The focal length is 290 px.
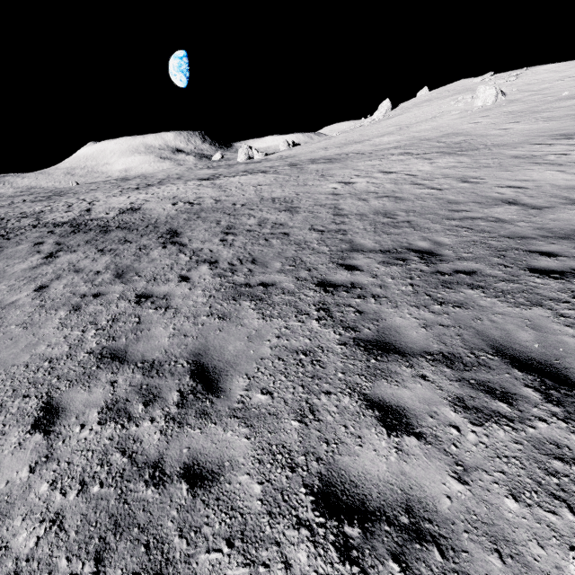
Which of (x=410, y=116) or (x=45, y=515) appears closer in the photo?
(x=45, y=515)

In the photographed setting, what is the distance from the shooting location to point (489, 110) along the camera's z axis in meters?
34.1

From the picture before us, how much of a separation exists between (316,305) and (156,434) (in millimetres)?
3181

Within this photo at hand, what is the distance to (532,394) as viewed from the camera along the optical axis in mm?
3094

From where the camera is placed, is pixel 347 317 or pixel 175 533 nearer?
pixel 175 533

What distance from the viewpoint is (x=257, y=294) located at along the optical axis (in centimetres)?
601

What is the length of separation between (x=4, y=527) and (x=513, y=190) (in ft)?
49.8

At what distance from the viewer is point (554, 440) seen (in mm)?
2633

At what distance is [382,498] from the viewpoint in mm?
2369

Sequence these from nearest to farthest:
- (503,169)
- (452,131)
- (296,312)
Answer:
1. (296,312)
2. (503,169)
3. (452,131)

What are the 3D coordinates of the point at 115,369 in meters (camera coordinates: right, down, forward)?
(-2.56, 1.22, 4.27)

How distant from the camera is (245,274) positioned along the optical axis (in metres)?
7.05

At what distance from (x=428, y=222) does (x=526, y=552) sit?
8.64 m

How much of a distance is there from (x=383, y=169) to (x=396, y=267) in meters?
15.5

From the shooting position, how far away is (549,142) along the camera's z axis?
1766 centimetres

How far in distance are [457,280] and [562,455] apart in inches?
140

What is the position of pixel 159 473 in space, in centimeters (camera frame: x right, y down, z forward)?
(-123, 179, 277)

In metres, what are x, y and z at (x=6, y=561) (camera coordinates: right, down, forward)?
(-2.21, 2.15, 2.26)

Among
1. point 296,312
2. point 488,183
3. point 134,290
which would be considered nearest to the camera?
point 296,312

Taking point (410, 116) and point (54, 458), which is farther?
point (410, 116)

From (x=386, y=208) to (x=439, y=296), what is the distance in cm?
707

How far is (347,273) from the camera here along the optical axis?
643 centimetres

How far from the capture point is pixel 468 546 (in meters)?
2.04
